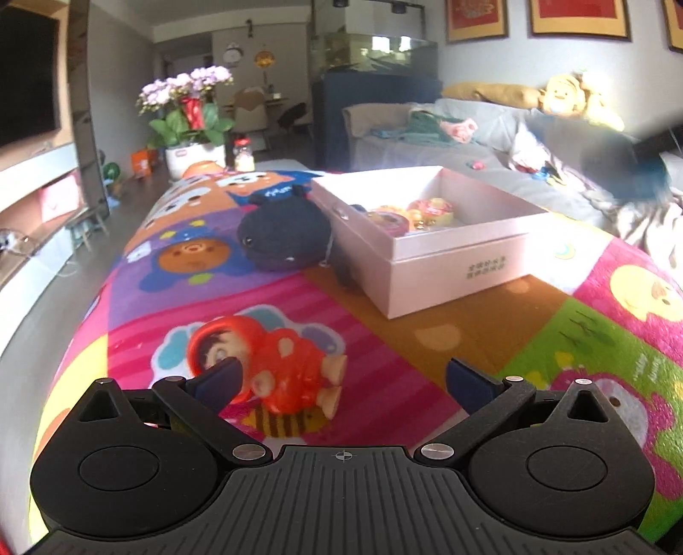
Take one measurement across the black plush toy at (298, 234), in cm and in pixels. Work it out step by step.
Real span ≈ 6.9 cm
Edge pixels: (292, 269), (306, 198)
Span in pixels = √((306 − 292)² + (269 − 198)²) = 72 px
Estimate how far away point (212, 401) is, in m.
0.103
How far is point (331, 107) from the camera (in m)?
2.000
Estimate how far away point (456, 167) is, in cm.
113.4
